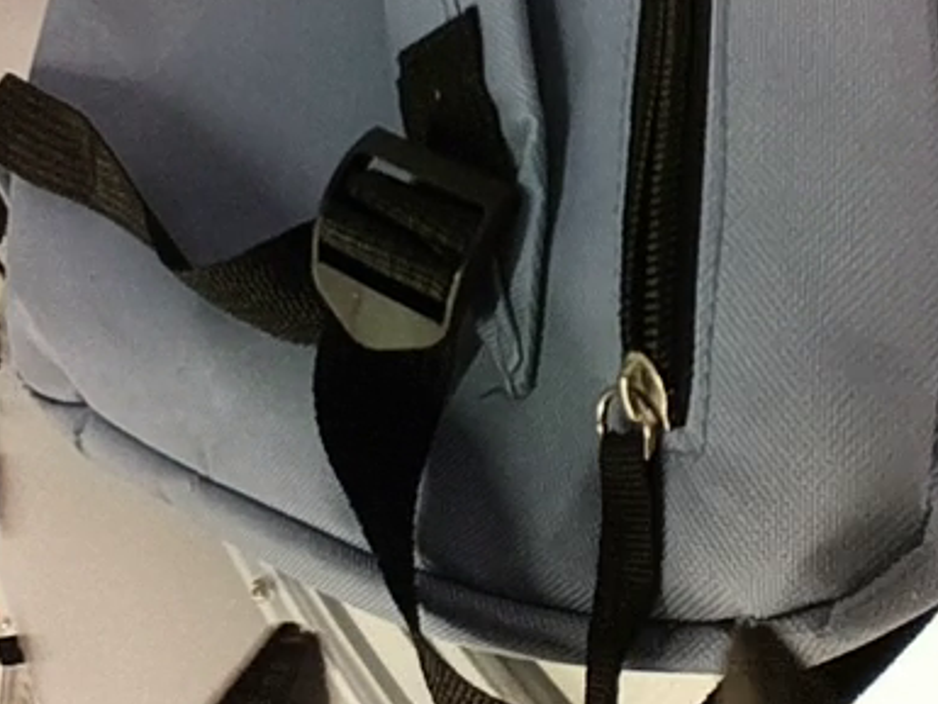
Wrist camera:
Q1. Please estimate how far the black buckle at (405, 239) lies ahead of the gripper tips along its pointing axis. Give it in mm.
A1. About 69 millimeters, forward only.

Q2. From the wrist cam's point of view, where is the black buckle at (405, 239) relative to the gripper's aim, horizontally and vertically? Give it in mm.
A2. Go 27 millimeters left and 23 millimeters up.

